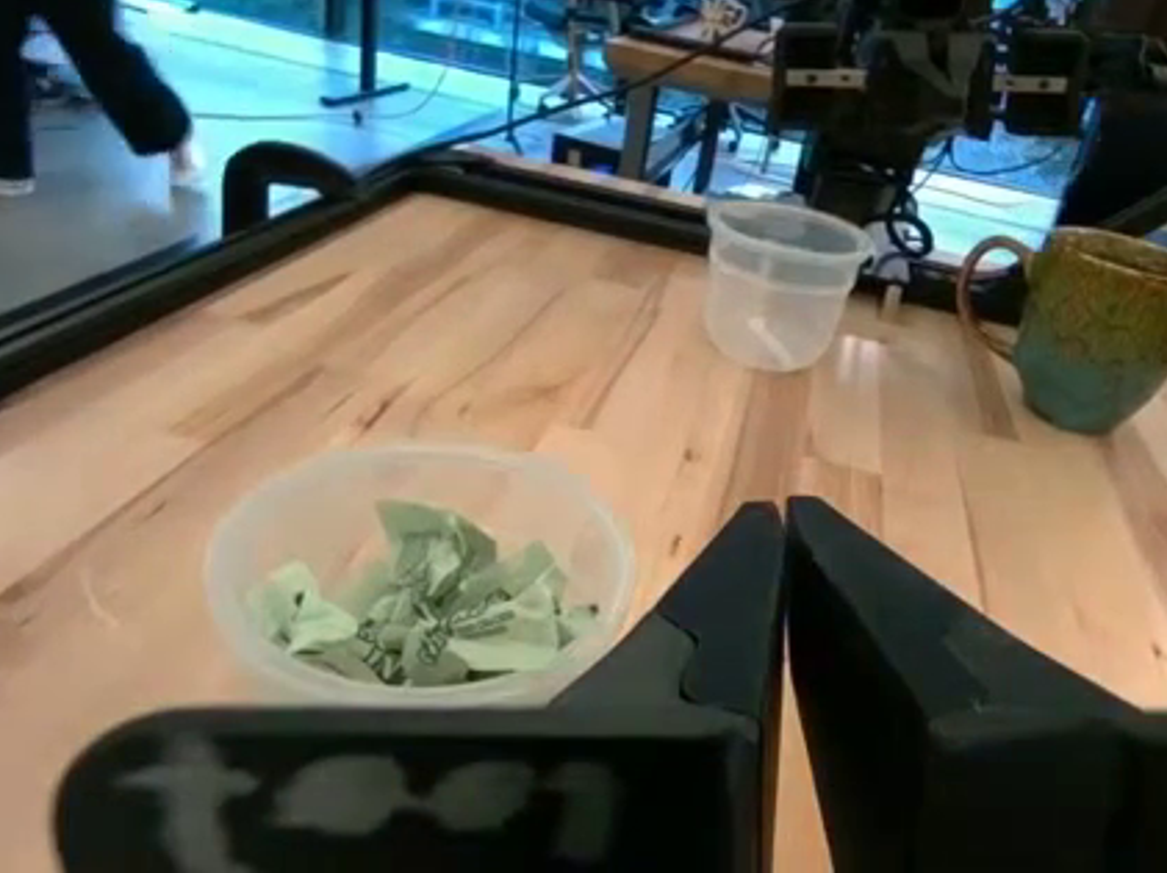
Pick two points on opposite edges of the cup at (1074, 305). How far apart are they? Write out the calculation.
Physical size ≈ 12.8 cm
Opposite edges: (1026, 403), (1110, 234)
Size in the image = √((1110 − 1026)² + (403 − 234)²) = 189 px
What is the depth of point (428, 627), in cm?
23.2
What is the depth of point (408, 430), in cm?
43.1
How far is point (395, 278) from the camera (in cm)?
59.4
